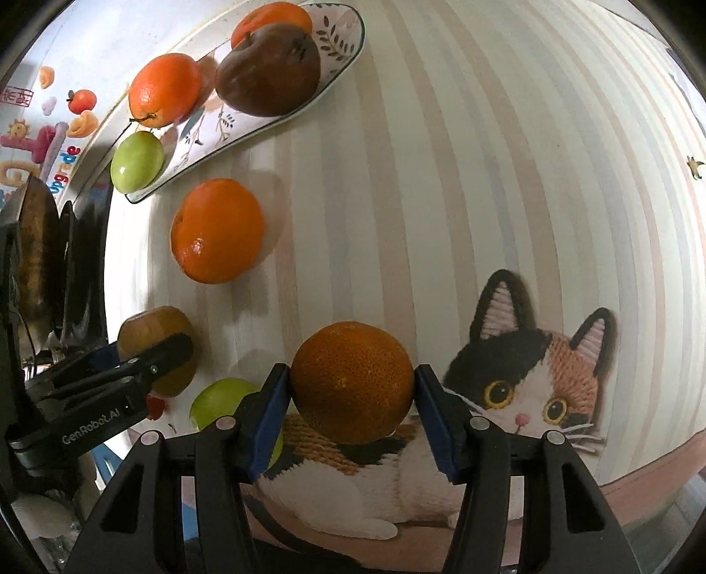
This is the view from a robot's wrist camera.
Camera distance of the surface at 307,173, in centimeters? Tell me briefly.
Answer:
Estimated at 15.5 cm.
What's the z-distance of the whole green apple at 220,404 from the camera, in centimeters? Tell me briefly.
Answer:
It's roughly 13.0 cm from the lens.
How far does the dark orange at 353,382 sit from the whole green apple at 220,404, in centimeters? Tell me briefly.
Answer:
It comes to 8.7 cm.
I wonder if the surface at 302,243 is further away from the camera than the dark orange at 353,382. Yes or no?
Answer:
yes
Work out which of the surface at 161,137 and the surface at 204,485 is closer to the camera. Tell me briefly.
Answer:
Should be the surface at 204,485.
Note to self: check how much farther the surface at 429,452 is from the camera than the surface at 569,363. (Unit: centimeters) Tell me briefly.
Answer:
2.5 cm more distance.
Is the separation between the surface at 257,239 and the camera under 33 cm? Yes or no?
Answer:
yes
